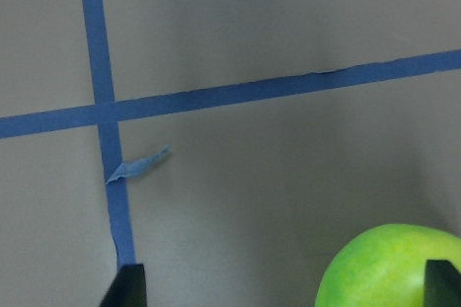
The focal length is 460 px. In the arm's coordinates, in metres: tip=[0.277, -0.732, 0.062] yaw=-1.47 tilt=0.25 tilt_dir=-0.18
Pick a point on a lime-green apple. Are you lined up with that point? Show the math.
Lime-green apple: at (369, 298)
Where the gripper would land: (264, 242)
Offset right in the picture ≈ 0.034 m
Offset up in the picture ≈ -0.013 m
Picture right, in the arm's axes = (cos(yaw), sin(yaw)) = (cos(-1.47), sin(-1.47)) = (0.101, -0.995)
Picture up, in the arm's axes = (-sin(yaw), cos(yaw)) = (0.995, 0.101)
Move = offset right × picture right + offset up × picture up = 0.034 × (0.101, -0.995) + (-0.013) × (0.995, 0.101) = (-0.010, -0.035) m
Target = tip + move = (0.277, -0.732) + (-0.010, -0.035) = (0.267, -0.767) m
Distance to move = √((-0.010)² + (-0.035)²) = 0.036 m
Lined up (within 0.02 m)? 0.036 ≥ 0.02, so no
